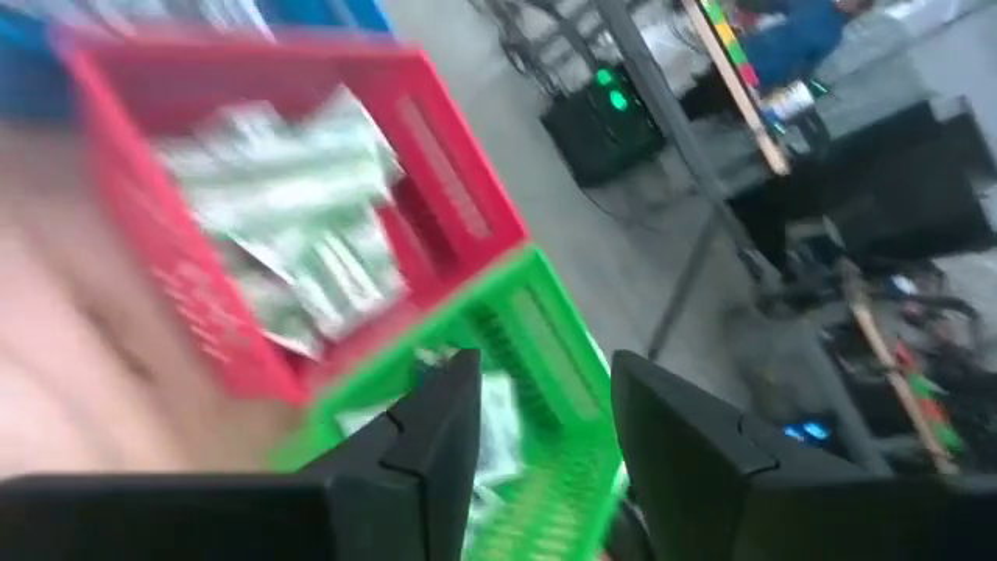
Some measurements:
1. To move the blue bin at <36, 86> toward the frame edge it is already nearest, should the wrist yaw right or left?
Right
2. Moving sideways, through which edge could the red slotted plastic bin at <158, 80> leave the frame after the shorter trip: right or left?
Left
